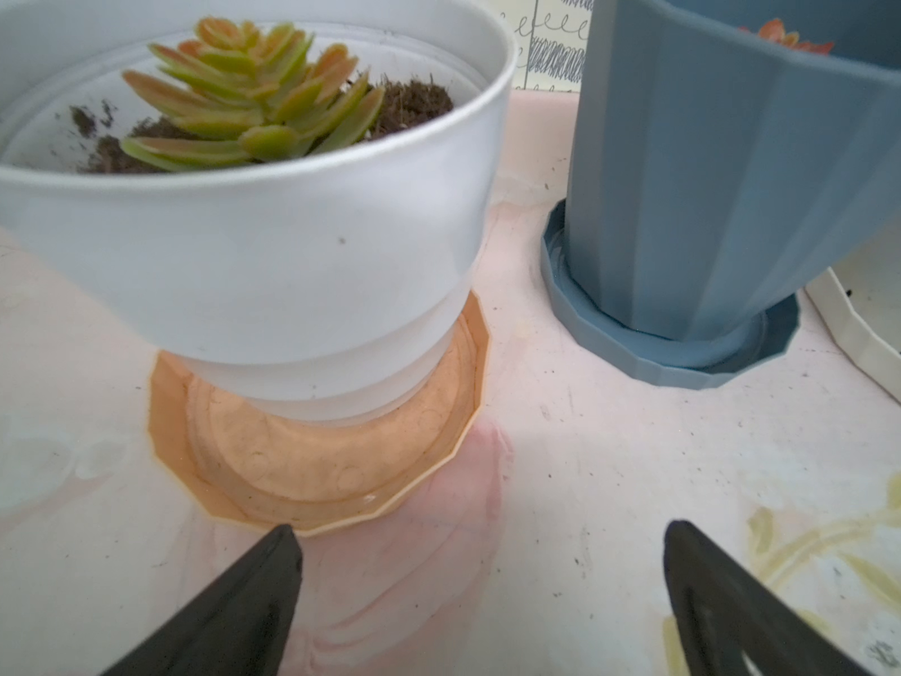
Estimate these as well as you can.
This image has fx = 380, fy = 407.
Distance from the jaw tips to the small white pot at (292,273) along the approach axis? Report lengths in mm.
About 6 mm.

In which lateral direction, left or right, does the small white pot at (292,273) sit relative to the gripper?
Left.

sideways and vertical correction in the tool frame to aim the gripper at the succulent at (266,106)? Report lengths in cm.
Left: 5.5 cm / up: 9.2 cm.

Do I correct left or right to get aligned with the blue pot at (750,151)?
Right.

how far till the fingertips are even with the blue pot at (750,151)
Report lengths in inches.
About 2.1 in.

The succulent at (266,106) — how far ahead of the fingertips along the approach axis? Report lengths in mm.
About 49 mm.

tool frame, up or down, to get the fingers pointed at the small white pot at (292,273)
Up.

